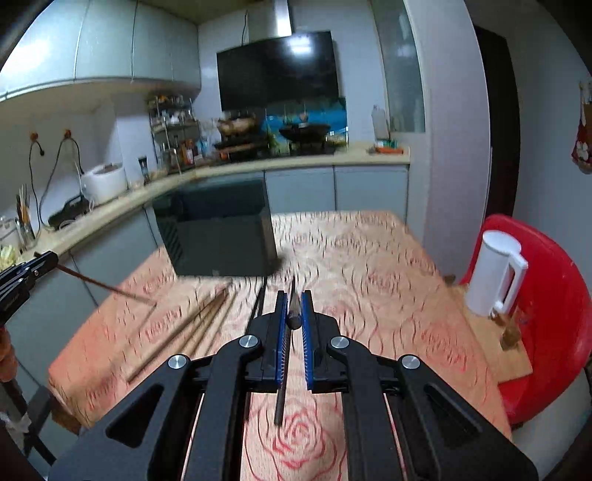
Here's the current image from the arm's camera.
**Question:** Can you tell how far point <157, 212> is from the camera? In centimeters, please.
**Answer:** 36.3 centimeters

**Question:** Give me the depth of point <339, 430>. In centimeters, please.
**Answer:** 15.6 centimeters

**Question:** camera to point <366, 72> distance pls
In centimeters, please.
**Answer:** 121.2 centimeters

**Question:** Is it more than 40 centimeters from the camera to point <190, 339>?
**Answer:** No

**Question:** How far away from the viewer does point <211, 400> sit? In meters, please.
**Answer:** 0.044 meters

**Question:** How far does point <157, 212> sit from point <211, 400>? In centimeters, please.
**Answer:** 40.6 centimeters

